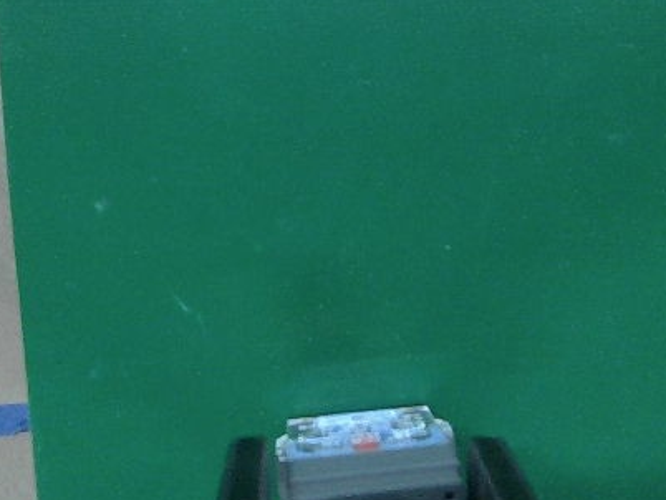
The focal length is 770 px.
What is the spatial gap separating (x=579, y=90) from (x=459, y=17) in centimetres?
3.0

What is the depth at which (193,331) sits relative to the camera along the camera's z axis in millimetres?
166

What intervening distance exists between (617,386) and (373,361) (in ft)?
0.18

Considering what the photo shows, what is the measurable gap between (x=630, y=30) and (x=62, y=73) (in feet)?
0.39

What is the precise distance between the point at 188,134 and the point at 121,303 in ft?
0.13

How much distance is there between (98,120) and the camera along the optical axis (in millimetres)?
158

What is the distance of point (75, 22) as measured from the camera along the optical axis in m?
0.15

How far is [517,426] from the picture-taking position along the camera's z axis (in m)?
0.17

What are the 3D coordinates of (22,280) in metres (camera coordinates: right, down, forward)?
(-0.065, 0.006, 0.161)

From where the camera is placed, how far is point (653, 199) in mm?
169

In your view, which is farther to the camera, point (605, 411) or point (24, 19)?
point (605, 411)

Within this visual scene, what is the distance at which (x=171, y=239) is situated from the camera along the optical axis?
0.535 ft

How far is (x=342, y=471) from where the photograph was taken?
0.15 meters

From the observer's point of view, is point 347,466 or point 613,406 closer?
point 347,466

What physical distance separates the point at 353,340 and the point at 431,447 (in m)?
0.03

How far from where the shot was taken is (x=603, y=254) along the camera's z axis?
171 mm

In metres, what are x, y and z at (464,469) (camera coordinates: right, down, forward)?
(0.029, 0.048, 0.174)

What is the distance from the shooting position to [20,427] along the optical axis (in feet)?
0.79

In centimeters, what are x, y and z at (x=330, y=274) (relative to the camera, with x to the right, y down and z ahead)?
(-0.1, 0.5, 16.8)

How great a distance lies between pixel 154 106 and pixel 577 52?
90 millimetres

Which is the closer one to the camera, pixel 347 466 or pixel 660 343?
pixel 347 466
